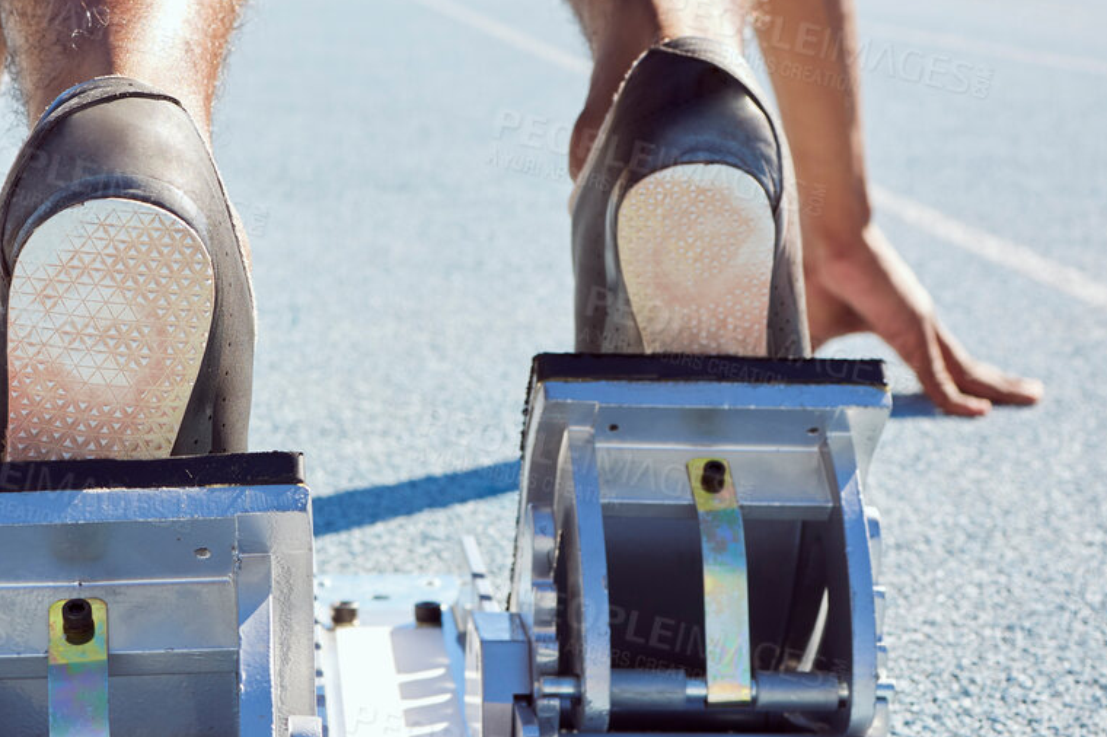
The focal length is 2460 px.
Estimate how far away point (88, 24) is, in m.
0.722
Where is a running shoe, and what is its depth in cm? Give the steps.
Pixel: (109, 290)
Edge pixels: (86, 460), (134, 82)
Size in the image = √((134 - 86)² + (460 - 82)²) = 381 px
True size ≈ 10.5 cm
Distance from the camera = focal length × true size / size in the image = 2460 × 10.5 / 381 = 67.8 cm
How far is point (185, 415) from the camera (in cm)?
69.2
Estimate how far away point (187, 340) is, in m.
0.679
